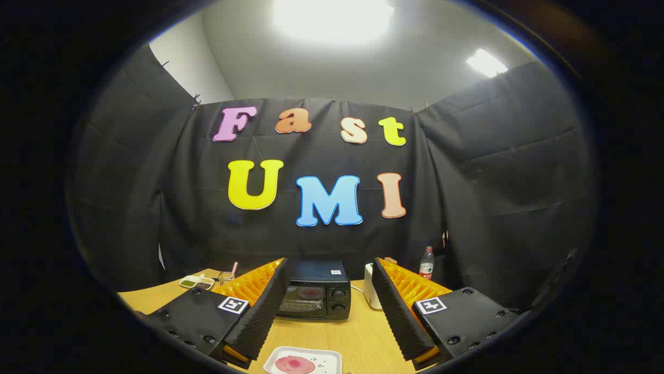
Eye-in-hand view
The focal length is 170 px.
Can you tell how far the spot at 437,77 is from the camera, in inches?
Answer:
Around 59.9 in
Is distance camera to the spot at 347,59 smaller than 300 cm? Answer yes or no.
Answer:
Yes
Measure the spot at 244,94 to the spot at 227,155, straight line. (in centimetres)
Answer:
Around 194.1 cm
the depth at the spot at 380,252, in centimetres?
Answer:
Around 88.9 cm
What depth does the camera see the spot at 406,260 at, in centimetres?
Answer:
Around 87.8 cm
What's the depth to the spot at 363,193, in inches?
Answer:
Around 37.9 in
